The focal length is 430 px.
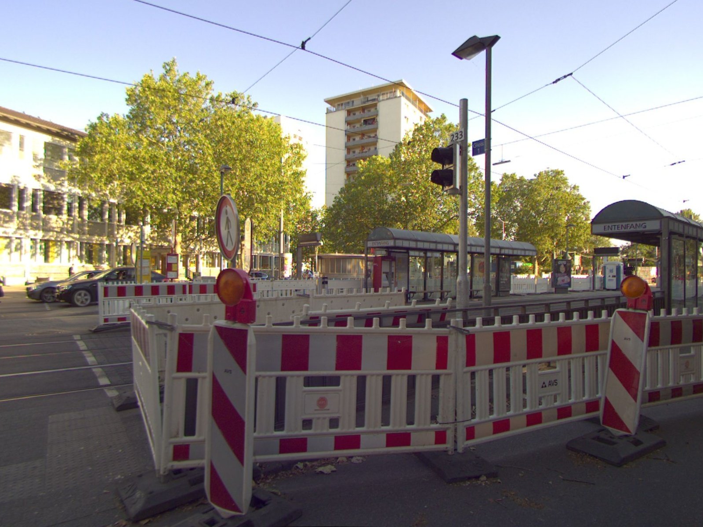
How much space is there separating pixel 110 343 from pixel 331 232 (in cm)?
4943

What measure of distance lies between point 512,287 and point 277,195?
1941cm

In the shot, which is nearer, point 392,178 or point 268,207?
point 268,207

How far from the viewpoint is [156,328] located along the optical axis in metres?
4.76

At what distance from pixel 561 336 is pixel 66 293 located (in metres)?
18.5

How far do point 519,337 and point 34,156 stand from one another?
41.5 m

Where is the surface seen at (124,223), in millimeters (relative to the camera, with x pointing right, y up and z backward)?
(-21389, 3599, -39622)

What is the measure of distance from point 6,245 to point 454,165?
37015 mm

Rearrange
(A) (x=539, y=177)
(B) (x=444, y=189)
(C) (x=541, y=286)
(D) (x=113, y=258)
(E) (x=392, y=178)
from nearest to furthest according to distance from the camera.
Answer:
(B) (x=444, y=189)
(C) (x=541, y=286)
(D) (x=113, y=258)
(E) (x=392, y=178)
(A) (x=539, y=177)

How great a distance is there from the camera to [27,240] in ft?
104

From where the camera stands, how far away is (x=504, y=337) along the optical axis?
3697mm

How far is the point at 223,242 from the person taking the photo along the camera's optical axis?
160 inches

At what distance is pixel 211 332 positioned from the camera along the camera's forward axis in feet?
16.6

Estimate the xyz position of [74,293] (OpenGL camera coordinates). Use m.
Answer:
(-11.28, -1.18, -16.96)

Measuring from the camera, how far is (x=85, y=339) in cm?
903

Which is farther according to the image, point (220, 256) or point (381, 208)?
point (381, 208)

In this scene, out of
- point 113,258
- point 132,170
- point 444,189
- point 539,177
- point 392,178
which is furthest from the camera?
point 539,177

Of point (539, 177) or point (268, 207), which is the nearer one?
point (268, 207)

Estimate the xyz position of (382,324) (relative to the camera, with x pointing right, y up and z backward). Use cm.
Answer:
(32, -62, -459)

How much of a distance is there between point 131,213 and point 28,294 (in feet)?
44.9

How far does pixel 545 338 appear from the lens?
3955 mm

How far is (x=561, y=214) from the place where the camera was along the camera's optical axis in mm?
78980

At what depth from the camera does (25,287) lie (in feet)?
85.2
